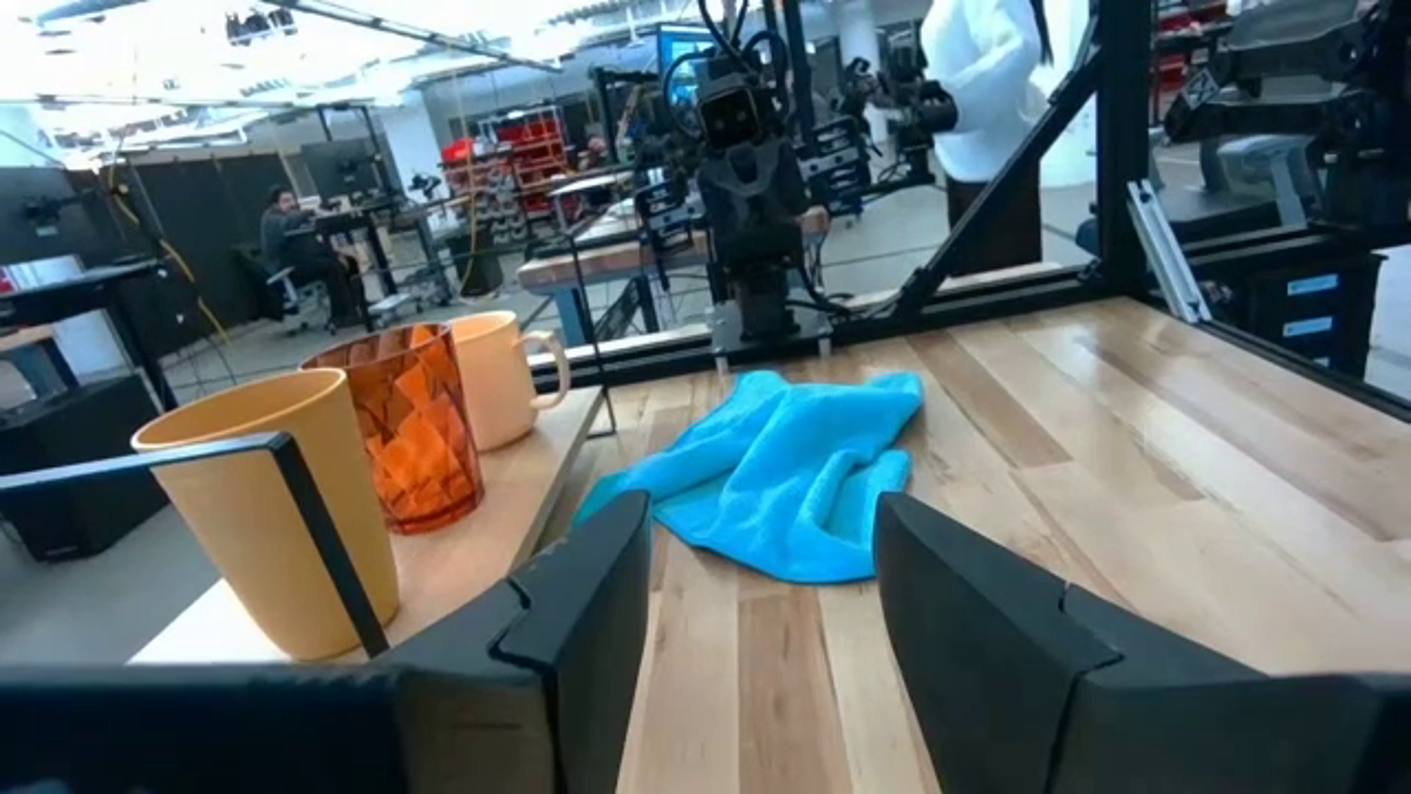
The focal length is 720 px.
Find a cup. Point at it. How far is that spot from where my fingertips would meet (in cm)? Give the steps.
Where the fingertips would meet: at (776, 528), depth ≈ 11.0 cm
Cup: at (501, 404), depth ≈ 53.9 cm
Ahead = object depth - fingertip depth = 53.9 - 11.0 = 42.9 cm
Right of the fingertips ≈ -16.8 cm
Down from the fingertips ≈ -1.8 cm
Distance = √(ahead² + right² + down²) = √(42.9² + (-16.8)² + (-1.8)²) = 46.1 cm
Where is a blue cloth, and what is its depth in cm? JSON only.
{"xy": [766, 484], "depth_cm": 47.7}
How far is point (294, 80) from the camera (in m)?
4.39
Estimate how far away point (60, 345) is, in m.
3.55
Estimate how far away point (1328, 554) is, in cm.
33.8
